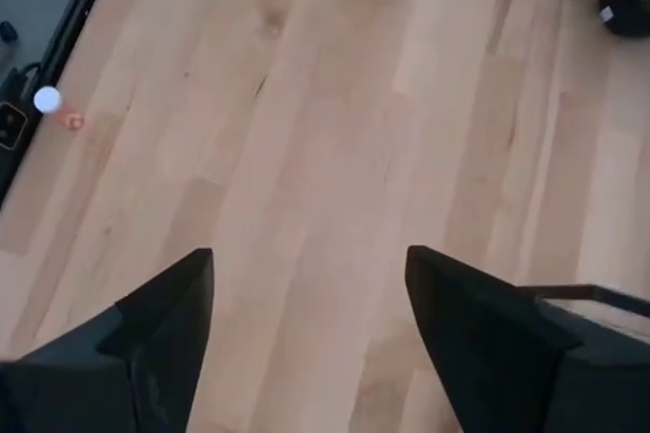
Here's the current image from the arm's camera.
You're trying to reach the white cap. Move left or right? left
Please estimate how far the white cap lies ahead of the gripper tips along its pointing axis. 34.3 cm
